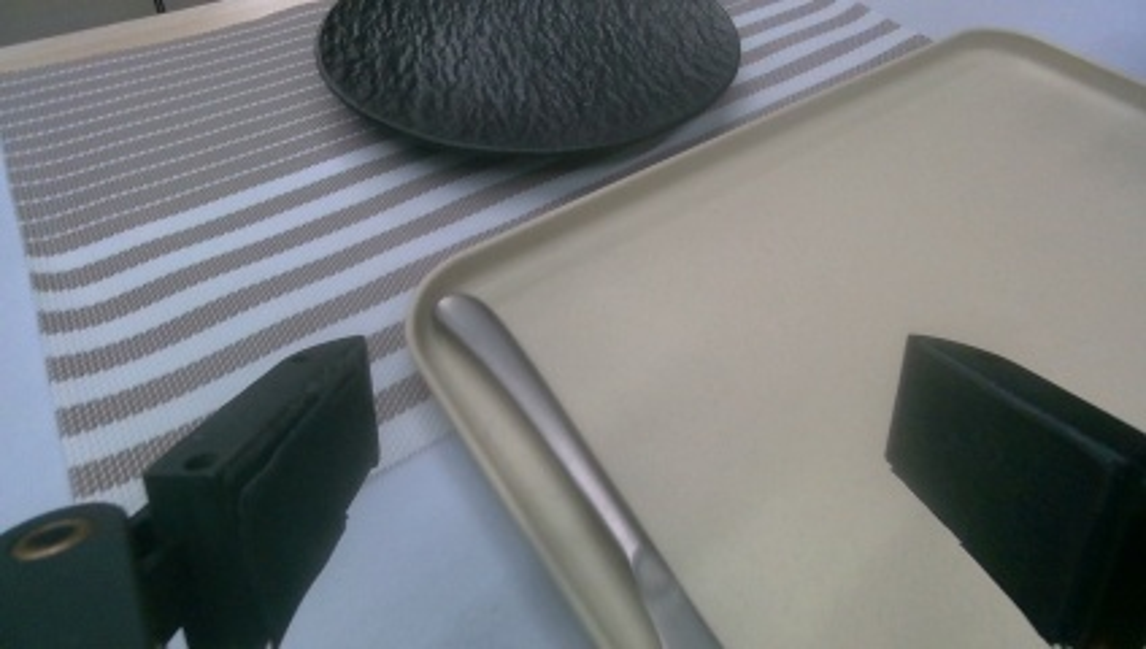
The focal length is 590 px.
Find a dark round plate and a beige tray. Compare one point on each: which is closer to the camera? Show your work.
Dark round plate: pixel (490, 74), depth ≈ 29.3 cm
Beige tray: pixel (925, 206), depth ≈ 25.3 cm
Comparison: 25.3 < 29.3
Closer to the camera: beige tray
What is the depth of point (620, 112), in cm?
27.1
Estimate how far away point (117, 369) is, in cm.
19.1
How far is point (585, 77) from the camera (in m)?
0.293
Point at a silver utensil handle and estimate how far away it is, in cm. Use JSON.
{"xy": [466, 317], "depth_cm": 20.4}
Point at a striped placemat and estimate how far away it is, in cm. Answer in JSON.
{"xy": [241, 223], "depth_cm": 23.5}
